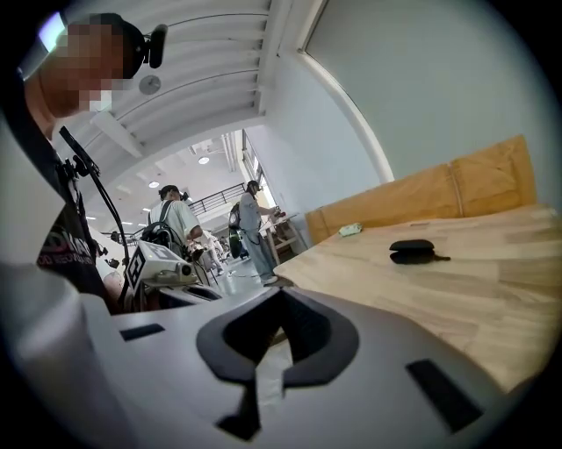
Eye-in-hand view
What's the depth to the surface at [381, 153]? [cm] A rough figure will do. That's 78cm.
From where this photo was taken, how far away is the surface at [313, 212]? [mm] 1575mm.
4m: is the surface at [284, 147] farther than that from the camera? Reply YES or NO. NO
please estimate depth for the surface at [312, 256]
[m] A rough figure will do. The camera is 0.88m from the surface at [312, 256].
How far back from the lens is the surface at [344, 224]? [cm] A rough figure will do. Roughly 115cm.
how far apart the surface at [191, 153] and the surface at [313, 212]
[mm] Straight line: 4905mm.
